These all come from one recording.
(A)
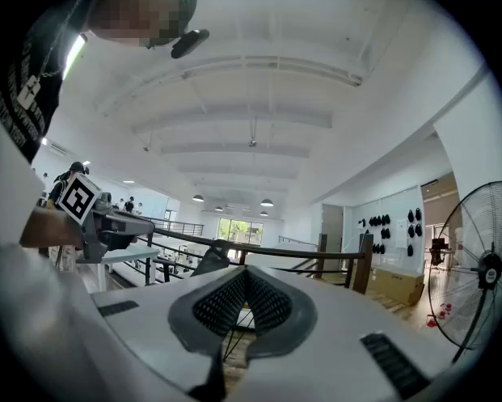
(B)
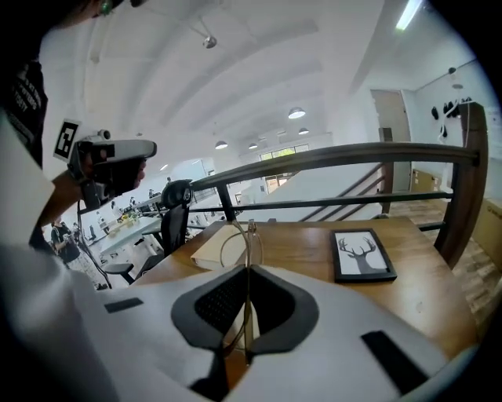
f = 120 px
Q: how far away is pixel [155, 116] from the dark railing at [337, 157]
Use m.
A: 5.0m
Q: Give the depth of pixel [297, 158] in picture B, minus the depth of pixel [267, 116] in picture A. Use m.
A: -1.9m
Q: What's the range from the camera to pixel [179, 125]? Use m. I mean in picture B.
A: 3.7m
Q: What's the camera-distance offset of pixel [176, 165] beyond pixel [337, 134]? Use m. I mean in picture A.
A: 3.0m
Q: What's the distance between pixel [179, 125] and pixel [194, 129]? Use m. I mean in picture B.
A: 0.7m
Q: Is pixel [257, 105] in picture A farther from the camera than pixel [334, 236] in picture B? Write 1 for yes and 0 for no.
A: 1
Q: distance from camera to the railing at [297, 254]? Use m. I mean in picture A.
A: 1.3m
